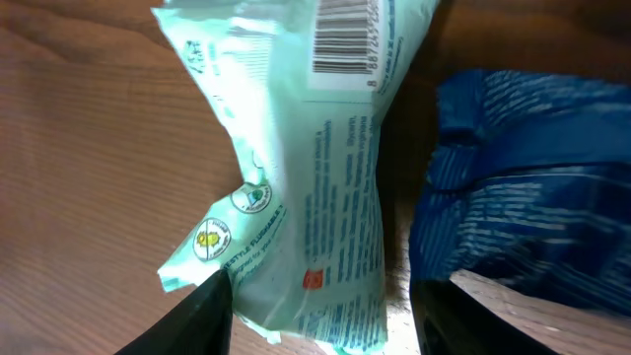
Operator: How far is the surface at x=463, y=259 from me, looking through this camera? Use meters. A rough figure will do.
Robot: 0.08
Operator: Give the depth of the surface at x=469, y=172 relative to the camera. Use meters. A rough figure will do.
Robot: 0.08
Operator: Taking depth into account, what's the distance between the surface at x=338, y=150 and the surface at x=102, y=155? Use meters. A rough figure will do.
Robot: 0.14
Operator: Tell me the distance from the viewpoint to the surface at x=625, y=100. Use meters. A rough figure will do.
Robot: 0.07
Operator: Give me the range from the camera to the surface at x=102, y=155. Use meters. A rough figure will do.
Robot: 0.16
Operator: Give me the range from the camera to the surface at x=532, y=15. Use meters. A rough figure will do.
Robot: 0.08
